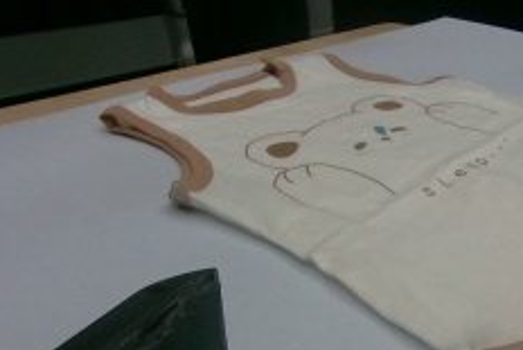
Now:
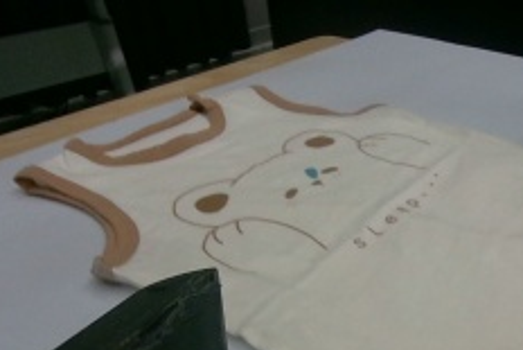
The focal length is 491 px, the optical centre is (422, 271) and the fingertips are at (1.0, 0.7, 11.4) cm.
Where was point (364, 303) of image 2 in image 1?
[433, 243]
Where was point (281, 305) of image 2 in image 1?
[351, 237]
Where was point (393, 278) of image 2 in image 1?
[463, 224]
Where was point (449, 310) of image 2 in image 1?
[521, 255]
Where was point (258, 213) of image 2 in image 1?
[327, 160]
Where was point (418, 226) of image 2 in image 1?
[487, 182]
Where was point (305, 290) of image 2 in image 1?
[374, 226]
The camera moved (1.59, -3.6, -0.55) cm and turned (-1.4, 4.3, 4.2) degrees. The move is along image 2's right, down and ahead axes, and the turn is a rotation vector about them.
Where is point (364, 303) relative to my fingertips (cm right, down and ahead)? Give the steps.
In image 1: (433, 243)
Lens distortion: small
Corrected for the turn = (433, 243) rotated by (1.4, -4.3, -4.2) degrees = (394, 232)
Disparity in y = 232 - 303 = -71 px
Pixels from centre = 232 - 271 = -39 px
Depth = (focal length * move down - pixels from centre * move ahead) / disparity = (491 * (-3.6) - (-39) * (-0.55)) / (-71) = (-1767.6 - 21.45) / (-71) = -1789.05 / (-71) = 25.2 cm
Right of the camera = (x - centre x) * depth / focal length = (364 - 422) * 25.2 / 491 = -3.0 cm
Down from the camera = (y - centre y) * depth / focal length = (303 - 271) * 25.2 / 491 = 1.6 cm
From the fingertips = (right, down, depth) - fingertips = (-3.0, 1.6, 25.2) - (1.0, 0.7, 11.4) = (-4.0, 0.9, 13.8) cm
Between the fingers? no
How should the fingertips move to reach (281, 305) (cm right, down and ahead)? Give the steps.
In image 1: (351, 237)
Lens distortion: small
Corrected for the turn = (351, 237) rotated by (1.4, -4.3, -4.2) degrees = (310, 231)
Disparity in y = 231 - 305 = -74 px
Pixels from centre = 231 - 271 = -40 px
Depth = (focal length * move down - pixels from centre * move ahead) / disparity = (491 * (-3.6) - (-40) * (-0.55)) / (-74) = (-1767.6 - 22) / (-74) = -1789.6 / (-74) = 24.2 cm
Right of the camera = (x - centre x) * depth / focal length = (281 - 422) * 24.2 / 491 = -6.9 cm
Down from the camera = (y - centre y) * depth / focal length = (305 - 271) * 24.2 / 491 = 1.7 cm
From the fingertips = (right, down, depth) - fingertips = (-6.9, 1.7, 24.2) - (1.0, 0.7, 11.4) = (-7.9, 1.0, 12.8) cm
Between the fingers? no
